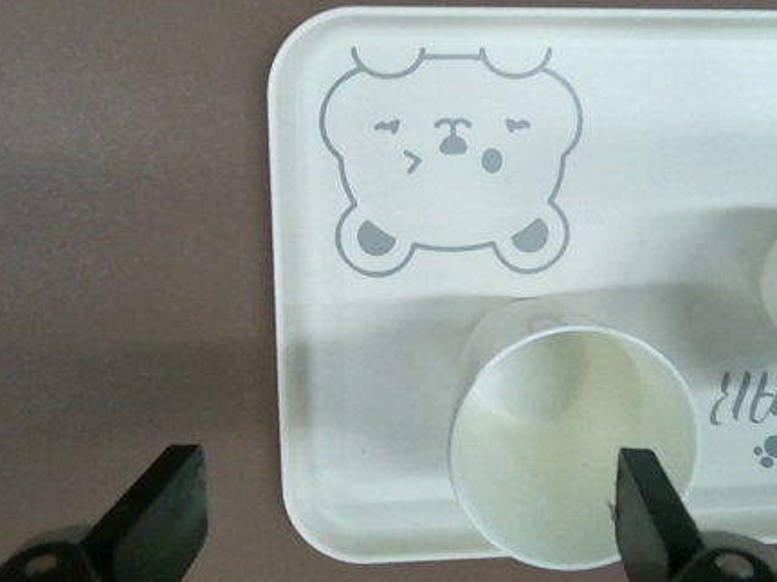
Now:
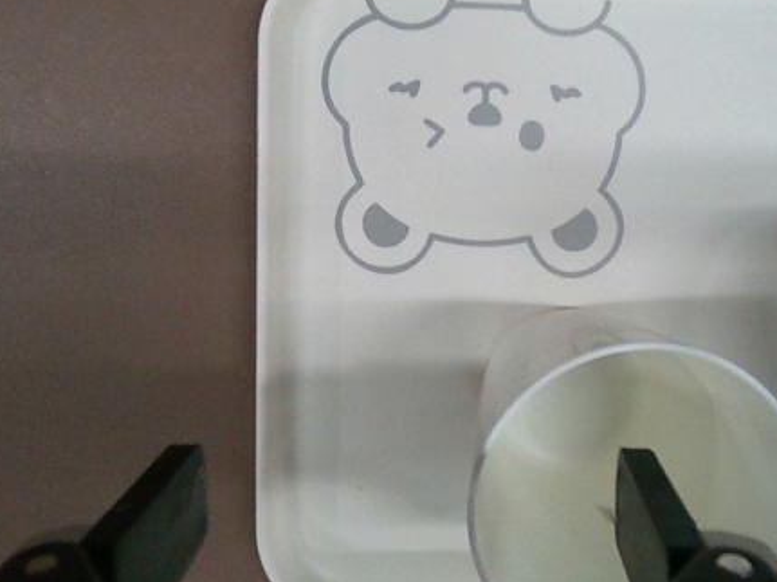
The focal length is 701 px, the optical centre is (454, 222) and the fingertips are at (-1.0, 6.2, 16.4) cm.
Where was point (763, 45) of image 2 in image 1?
[676, 80]
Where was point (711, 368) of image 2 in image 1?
[631, 345]
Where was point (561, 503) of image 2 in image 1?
[524, 453]
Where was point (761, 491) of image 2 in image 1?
[673, 441]
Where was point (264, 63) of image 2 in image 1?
[273, 110]
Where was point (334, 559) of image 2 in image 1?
[346, 509]
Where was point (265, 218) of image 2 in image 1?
[279, 236]
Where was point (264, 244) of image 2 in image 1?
[279, 257]
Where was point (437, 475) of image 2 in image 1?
[426, 439]
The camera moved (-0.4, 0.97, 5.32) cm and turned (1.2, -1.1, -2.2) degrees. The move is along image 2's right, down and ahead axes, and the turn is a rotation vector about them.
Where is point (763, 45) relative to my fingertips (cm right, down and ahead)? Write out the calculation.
Match in image 1: (676, 80)
Lens distortion: small
With the camera's turn undone = (676, 80) rotated by (-1.2, 1.1, 2.2) degrees = (695, 103)
Shift in x = 695 - 763 = -68 px
Pixels from centre = 695 - 454 = 241 px
Depth = (focal length · move right - pixels from centre · move ahead) / shift = (701 · (-0.4) - 241 · 5.32) / (-68) = (-280.4 - 1282.12) / (-68) = -1562.52 / (-68) = 23.0 cm
Right of the camera = (x - centre x) · depth / focal length = (763 - 454) · 23.0 / 701 = 10.1 cm
Down from the camera = (y - centre y) · depth / focal length = (45 - 222) · 23.0 / 701 = -5.8 cm
Offset = (right, down, depth) - fingertips = (10.1, -5.8, 23.0) - (-1.0, 6.2, 16.4) = (11.1, -12.0, 6.6) cm
Between the fingers? no
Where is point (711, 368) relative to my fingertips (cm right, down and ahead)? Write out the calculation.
Match in image 1: (631, 345)
Lens distortion: small
With the camera's turn undone = (631, 345) rotated by (-1.2, 1.1, 2.2) degrees = (641, 368)
Shift in x = 641 - 711 = -70 px
Pixels from centre = 641 - 454 = 187 px
Depth = (focal length · move right - pixels from centre · move ahead) / shift = (701 · (-0.4) - 187 · 5.32) / (-70) = (-280.4 - 994.84) / (-70) = -1275.24 / (-70) = 18.2 cm
Right of the camera = (x - centre x) · depth / focal length = (711 - 454) · 18.2 / 701 = 6.7 cm
Down from the camera = (y - centre y) · depth / focal length = (368 - 222) · 18.2 / 701 = 3.8 cm
Offset = (right, down, depth) - fingertips = (6.7, 3.8, 18.2) - (-1.0, 6.2, 16.4) = (7.7, -2.4, 1.8) cm
Between the fingers? no
